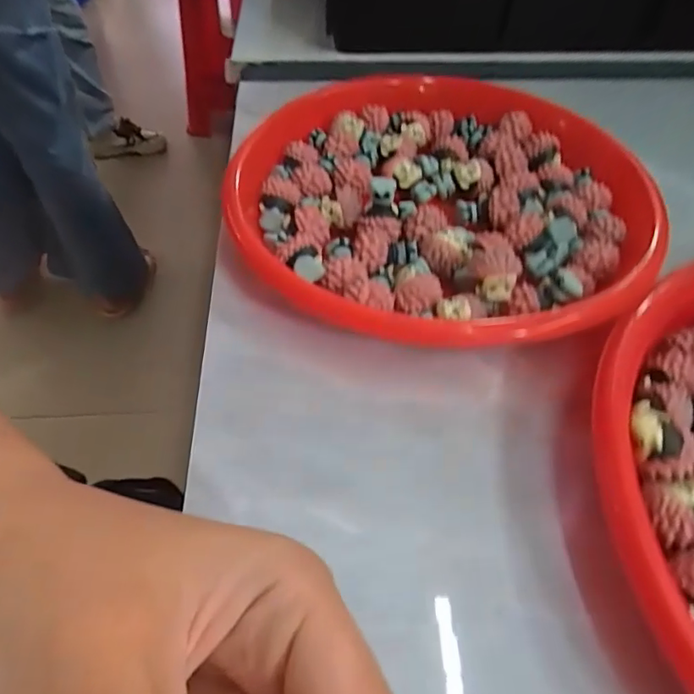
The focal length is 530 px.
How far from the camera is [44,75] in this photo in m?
0.920

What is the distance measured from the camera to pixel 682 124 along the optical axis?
1.382 ft

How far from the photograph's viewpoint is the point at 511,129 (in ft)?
0.973

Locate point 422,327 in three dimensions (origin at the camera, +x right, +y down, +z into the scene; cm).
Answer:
(2.7, -0.7, 19.3)

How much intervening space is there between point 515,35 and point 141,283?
44.06 inches

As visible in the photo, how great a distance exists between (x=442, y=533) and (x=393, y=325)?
73 mm

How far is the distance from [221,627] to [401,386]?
11.9cm

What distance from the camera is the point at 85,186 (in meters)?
1.050

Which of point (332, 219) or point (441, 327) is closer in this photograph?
point (441, 327)

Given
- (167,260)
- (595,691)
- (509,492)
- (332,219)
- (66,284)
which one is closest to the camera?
(595,691)

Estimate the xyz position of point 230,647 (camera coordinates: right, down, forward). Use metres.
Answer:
(-0.023, 0.059, 0.105)

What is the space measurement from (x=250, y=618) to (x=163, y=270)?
1.910 m

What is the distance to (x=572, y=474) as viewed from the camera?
185 mm

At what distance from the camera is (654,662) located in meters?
0.150

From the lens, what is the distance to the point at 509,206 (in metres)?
0.251

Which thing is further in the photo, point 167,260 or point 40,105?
point 167,260

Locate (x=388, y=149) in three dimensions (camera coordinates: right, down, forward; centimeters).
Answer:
(2.2, -10.4, 28.1)

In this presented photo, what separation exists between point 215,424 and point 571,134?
0.238 metres

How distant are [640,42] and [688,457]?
354 mm

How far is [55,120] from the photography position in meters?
0.947

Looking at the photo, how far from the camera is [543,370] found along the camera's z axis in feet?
0.698

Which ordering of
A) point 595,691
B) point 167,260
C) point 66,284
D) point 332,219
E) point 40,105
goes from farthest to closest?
point 167,260
point 66,284
point 40,105
point 332,219
point 595,691

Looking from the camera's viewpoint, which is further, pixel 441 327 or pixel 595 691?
pixel 441 327
